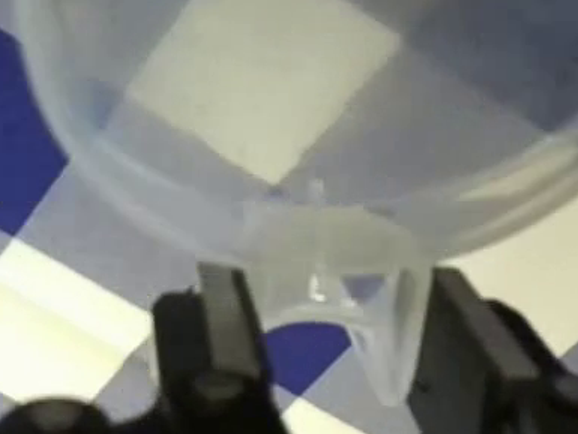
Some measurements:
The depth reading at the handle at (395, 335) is 17 cm.
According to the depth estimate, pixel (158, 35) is 22 cm from the camera.
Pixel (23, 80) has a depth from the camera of 23 cm.
